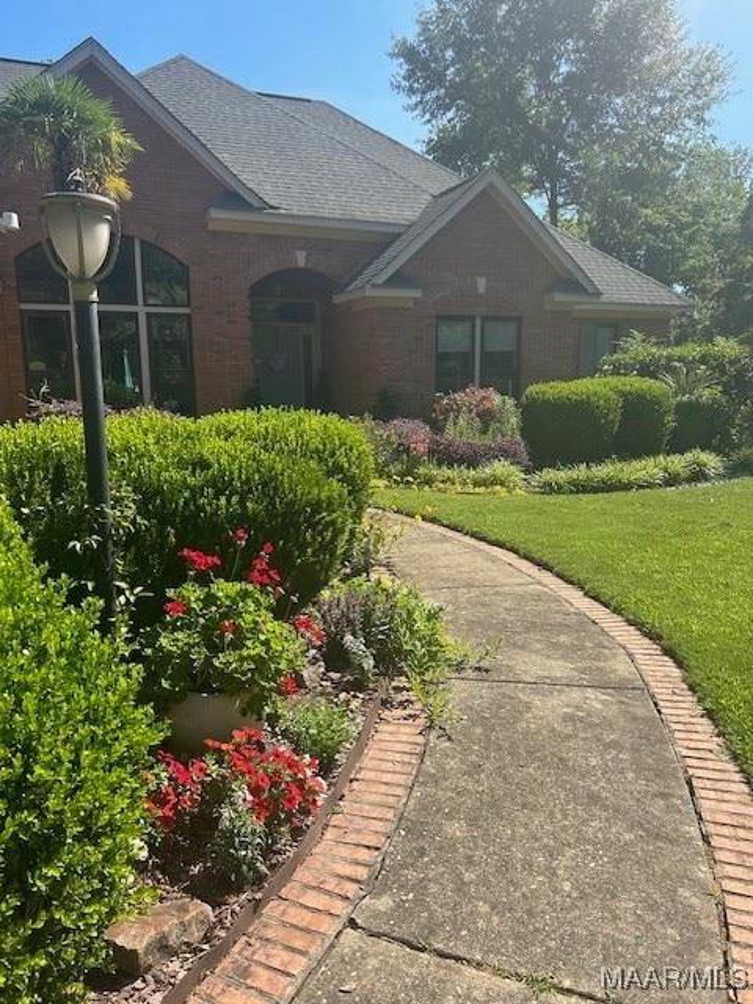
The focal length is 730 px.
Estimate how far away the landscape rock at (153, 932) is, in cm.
227.5
